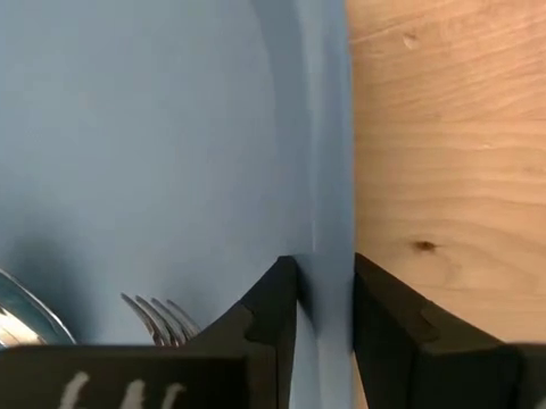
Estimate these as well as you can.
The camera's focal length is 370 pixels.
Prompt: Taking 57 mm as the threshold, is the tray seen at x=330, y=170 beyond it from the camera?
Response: Yes.

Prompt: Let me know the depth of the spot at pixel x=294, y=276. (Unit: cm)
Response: The depth is 8.9 cm.

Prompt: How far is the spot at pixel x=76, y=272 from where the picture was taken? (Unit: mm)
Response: 133 mm or so.

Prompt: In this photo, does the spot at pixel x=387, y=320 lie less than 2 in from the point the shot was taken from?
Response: No.

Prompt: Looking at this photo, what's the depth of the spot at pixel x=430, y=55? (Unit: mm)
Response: It's about 84 mm away.

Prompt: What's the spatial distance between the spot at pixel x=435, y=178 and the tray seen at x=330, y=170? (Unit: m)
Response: Around 0.027 m.

